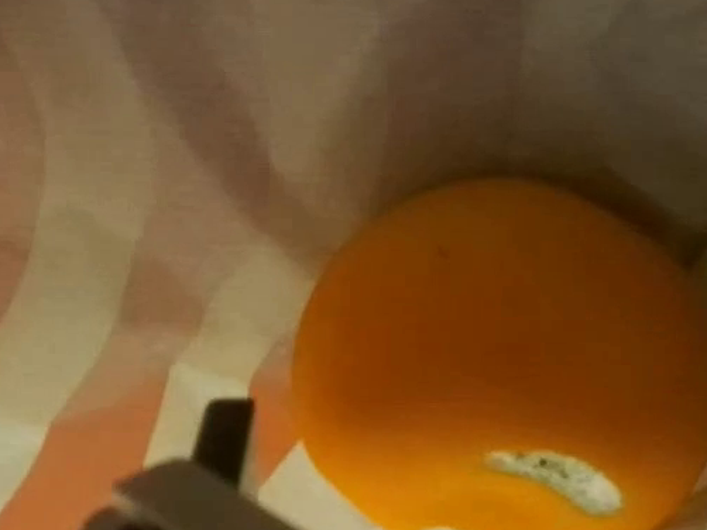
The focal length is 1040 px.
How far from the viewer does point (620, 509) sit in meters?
0.146

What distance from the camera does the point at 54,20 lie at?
15.4 centimetres

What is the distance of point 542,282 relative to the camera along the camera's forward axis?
142 millimetres

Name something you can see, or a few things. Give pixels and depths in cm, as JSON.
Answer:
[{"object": "orange ball", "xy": [494, 344], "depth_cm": 14.1}]

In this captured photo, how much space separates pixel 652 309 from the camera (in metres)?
0.145

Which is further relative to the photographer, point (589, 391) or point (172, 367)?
point (172, 367)

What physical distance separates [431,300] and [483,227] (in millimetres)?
13

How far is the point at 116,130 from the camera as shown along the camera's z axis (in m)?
0.163

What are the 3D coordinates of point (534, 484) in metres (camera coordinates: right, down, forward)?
(0.025, 0.031, 0.143)

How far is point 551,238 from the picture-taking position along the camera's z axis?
145 mm

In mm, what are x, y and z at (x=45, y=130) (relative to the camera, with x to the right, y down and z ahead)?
(-49, -21, 164)

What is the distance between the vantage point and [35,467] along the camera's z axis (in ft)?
0.639

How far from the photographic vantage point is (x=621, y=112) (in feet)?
0.514

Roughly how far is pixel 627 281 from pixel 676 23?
0.122 ft

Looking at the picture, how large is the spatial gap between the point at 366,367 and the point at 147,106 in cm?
5.3
